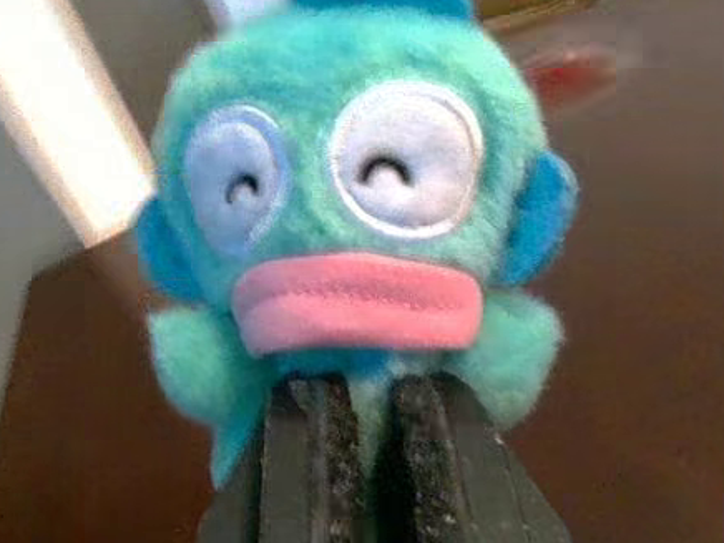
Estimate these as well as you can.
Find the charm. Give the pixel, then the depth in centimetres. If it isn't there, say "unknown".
354,243, 9.1 cm
